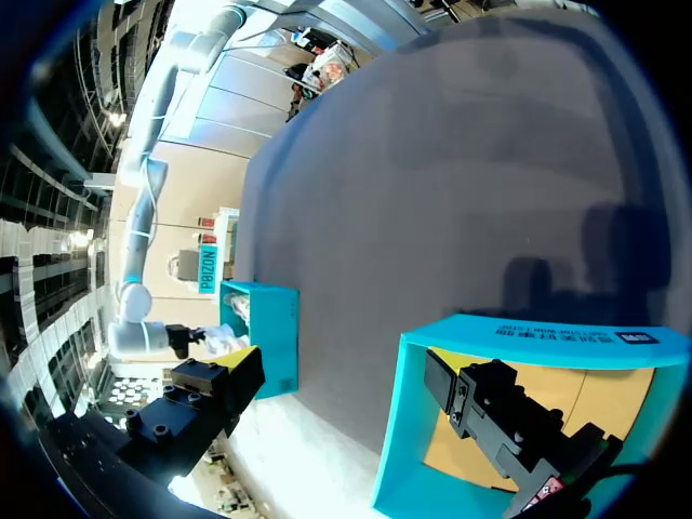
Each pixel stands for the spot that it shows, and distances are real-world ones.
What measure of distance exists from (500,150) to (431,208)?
148mm

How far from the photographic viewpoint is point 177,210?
5.828 ft

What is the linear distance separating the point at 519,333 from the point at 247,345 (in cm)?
62.0

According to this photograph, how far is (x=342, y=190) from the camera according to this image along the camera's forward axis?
19.44 inches

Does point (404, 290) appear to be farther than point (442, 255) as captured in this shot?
Yes

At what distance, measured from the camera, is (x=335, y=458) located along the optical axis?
0.45 metres

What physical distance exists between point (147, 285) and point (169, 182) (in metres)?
1.09

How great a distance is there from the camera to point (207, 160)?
71.33 inches

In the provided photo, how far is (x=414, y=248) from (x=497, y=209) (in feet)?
0.48

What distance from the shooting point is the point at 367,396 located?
1.317 feet

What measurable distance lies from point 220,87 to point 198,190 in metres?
1.26

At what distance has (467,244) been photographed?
289mm

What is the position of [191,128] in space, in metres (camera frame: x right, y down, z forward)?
(-1.330, -1.199, 1.398)

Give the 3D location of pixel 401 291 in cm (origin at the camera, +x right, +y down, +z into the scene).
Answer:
(9.5, 4.3, 36.8)

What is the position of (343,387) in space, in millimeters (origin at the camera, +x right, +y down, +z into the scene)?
(-2, 269, 451)

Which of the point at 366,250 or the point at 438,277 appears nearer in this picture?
the point at 438,277

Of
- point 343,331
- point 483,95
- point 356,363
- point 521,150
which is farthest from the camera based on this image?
point 343,331

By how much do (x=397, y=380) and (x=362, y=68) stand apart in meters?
0.72

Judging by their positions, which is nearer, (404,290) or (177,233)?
(404,290)

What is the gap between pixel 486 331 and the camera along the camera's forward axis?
0.19 m

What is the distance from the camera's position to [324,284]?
51.7 centimetres

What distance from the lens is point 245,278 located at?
93.0 centimetres

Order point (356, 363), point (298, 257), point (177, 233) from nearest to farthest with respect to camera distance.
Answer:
point (356, 363) → point (298, 257) → point (177, 233)
